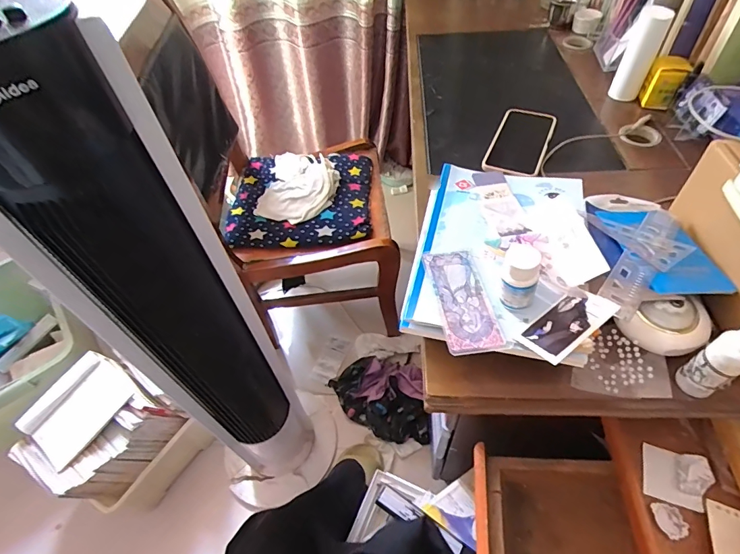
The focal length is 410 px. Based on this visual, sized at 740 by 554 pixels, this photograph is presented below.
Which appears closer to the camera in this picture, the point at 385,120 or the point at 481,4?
the point at 481,4

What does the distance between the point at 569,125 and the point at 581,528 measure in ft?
2.074

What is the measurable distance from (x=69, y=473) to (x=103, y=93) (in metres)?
0.893

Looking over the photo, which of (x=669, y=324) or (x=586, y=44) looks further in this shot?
(x=586, y=44)

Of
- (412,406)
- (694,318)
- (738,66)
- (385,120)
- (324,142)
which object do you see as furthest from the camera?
(324,142)

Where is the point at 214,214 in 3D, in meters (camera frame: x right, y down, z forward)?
(-0.383, -0.154, 1.012)

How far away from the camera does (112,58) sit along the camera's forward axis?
35.4 centimetres

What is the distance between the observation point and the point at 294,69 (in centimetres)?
158.4

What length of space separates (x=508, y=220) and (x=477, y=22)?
3.608 ft

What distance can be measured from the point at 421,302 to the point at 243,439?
25.86 inches

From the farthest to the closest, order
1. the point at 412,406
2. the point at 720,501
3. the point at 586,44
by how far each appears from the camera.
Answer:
the point at 412,406
the point at 586,44
the point at 720,501

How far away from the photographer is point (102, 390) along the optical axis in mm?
982

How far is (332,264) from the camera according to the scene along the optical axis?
1.073 m

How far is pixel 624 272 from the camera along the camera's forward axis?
410 millimetres

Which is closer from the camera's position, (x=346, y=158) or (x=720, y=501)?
(x=720, y=501)

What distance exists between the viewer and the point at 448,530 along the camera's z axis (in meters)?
0.706

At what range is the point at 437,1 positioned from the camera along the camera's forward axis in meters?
1.270

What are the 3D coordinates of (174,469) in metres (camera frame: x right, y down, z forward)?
(-0.518, 0.510, 1.087)

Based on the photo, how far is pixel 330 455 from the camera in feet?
3.641

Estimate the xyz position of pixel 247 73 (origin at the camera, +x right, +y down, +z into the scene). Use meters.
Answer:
(-0.466, -0.772, 1.554)

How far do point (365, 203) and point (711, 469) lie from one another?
2.868 feet

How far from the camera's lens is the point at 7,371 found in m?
1.192

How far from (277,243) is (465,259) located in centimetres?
69.2
